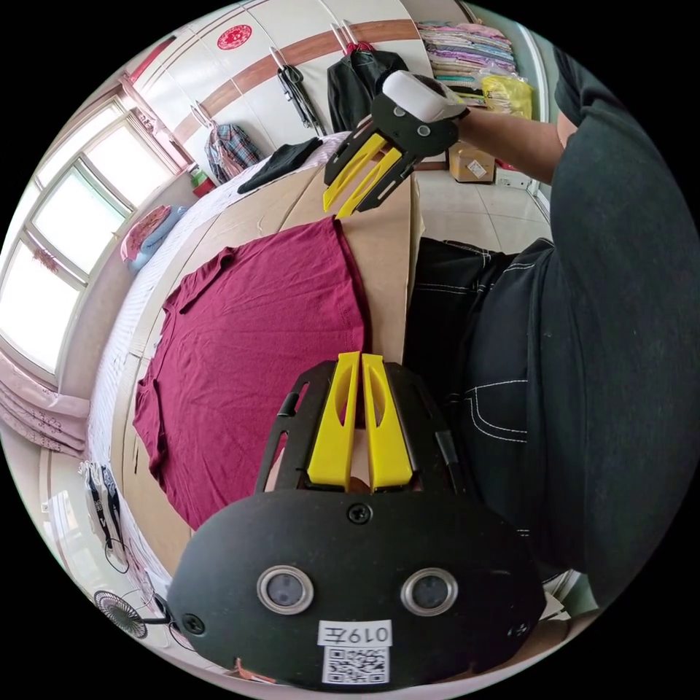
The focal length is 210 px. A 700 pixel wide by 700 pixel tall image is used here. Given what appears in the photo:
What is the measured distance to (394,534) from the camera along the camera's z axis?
0.135 ft

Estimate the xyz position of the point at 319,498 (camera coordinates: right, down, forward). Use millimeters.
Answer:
(-10, 41, 50)

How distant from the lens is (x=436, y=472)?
61 mm

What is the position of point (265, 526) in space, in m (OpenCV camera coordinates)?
(-0.024, 0.047, 0.042)

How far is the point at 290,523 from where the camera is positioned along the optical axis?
4.3 centimetres

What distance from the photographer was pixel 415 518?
44mm

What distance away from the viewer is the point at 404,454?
0.069 meters

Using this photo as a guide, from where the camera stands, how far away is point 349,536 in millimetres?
41

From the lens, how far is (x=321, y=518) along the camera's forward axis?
0.045 metres

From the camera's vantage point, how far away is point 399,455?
69 millimetres

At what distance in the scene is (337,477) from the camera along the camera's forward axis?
6.2cm
